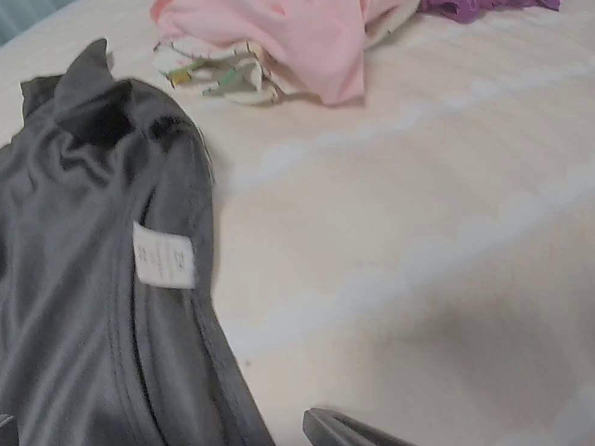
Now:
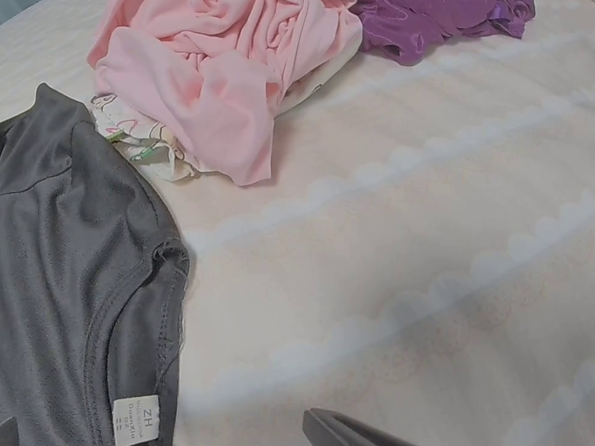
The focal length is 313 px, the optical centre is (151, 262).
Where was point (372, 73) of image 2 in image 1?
[433, 27]
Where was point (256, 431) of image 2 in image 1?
[401, 344]
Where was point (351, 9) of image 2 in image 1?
out of view
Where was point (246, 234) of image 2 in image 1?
[346, 145]
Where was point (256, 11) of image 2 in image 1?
out of view
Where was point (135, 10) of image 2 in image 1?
out of view
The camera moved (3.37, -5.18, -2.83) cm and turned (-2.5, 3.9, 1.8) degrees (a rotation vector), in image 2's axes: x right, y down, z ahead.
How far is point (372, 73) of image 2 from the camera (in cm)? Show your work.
Same point in image 1: (433, 27)
Lens distortion: too large to triangulate
Estimated depth ≈ 19.0 cm
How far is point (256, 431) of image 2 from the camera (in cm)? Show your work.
Same point in image 1: (401, 344)
Lens distortion: too large to triangulate
Estimated depth ≈ 12.2 cm
